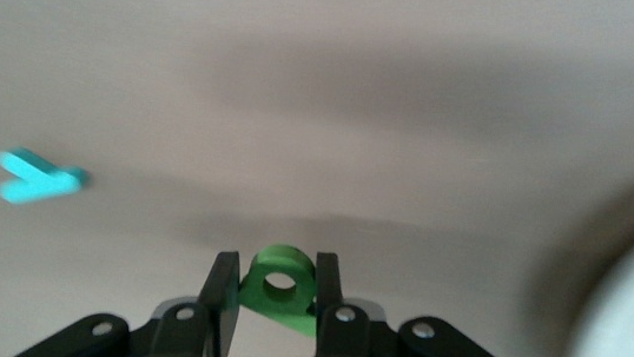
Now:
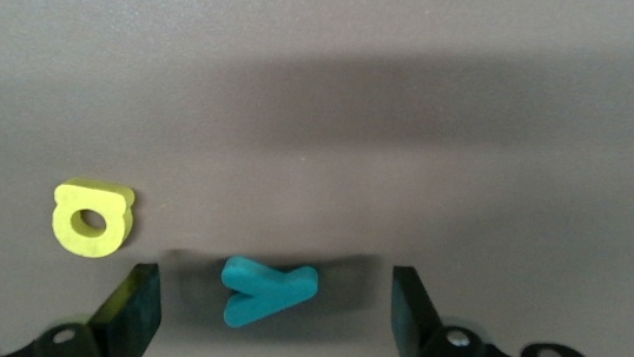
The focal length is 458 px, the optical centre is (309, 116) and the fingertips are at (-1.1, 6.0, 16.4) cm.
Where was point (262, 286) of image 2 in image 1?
[32, 174]
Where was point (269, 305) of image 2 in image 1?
[35, 189]
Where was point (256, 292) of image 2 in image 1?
[27, 177]
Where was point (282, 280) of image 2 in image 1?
[50, 173]
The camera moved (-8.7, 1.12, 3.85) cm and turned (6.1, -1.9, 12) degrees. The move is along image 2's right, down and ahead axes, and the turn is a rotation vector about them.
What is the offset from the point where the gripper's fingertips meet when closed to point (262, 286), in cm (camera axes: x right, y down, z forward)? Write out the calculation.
In image 1: (32, 174)
Lens distortion: small
Corrected for the turn = (32, 174) rotated by (-6.1, 1.9, -12) degrees = (69, 278)
Disparity in x = 69 - 262 = -193 px
Pixels from centre = 69 - 309 = -240 px
Depth = (focal length * move right - pixels from centre * move ahead) / disparity = (458 * (-8.7) - (-240) * 3.85) / (-193) = (-3984.6 - (-924)) / (-193) = -3060.6 / (-193) = 15.9 cm
Right of the camera = (x - centre x) * depth / focal length = (262 - 309) * 15.9 / 458 = -1.6 cm
Down from the camera = (y - centre y) * depth / focal length = (286 - 116) * 15.9 / 458 = 5.9 cm
From the fingertips = (right, down, depth) - fingertips = (-1.6, 5.9, 15.9) - (-1.1, 6.0, 16.4) = (-0.5, -0.1, -0.5) cm
Is that point where the fingertips would close? yes
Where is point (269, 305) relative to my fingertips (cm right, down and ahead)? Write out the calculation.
In image 1: (35, 189)
Lens distortion: small
Corrected for the turn = (35, 189) rotated by (-6.1, 1.9, -12) degrees = (74, 293)
Disparity in x = 74 - 269 = -195 px
Pixels from centre = 74 - 309 = -235 px
Depth = (focal length * move right - pixels from centre * move ahead) / disparity = (458 * (-8.7) - (-235) * 3.85) / (-195) = (-3984.6 - (-904.75)) / (-195) = -3079.85 / (-195) = 15.8 cm
Right of the camera = (x - centre x) * depth / focal length = (269 - 309) * 15.8 / 458 = -1.4 cm
Down from the camera = (y - centre y) * depth / focal length = (305 - 116) * 15.8 / 458 = 6.5 cm
From the fingertips = (right, down, depth) - fingertips = (-1.4, 6.5, 15.8) - (-1.1, 6.0, 16.4) = (-0.3, 0.5, -0.6) cm
Is that point where the fingertips would close? yes
